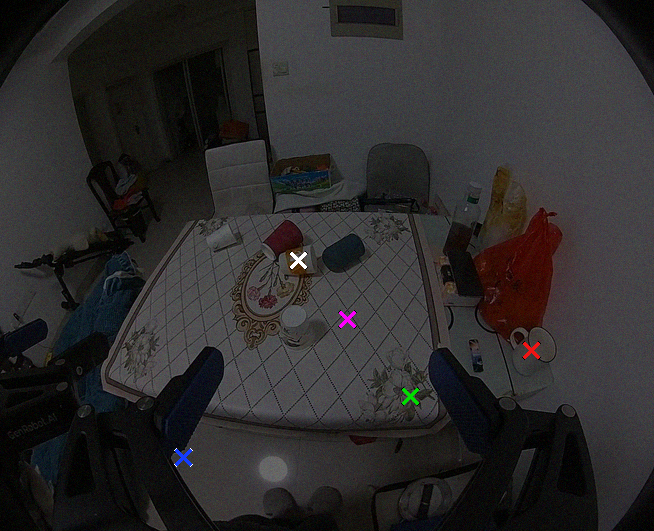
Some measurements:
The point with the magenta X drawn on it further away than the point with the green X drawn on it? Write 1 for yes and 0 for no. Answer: 1
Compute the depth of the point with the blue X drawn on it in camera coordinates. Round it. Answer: 86 cm
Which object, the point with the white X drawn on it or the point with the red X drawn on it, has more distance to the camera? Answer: the point with the white X drawn on it
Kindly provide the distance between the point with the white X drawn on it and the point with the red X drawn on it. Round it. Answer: 61 cm
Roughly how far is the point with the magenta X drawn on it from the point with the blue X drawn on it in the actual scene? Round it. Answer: 113 cm
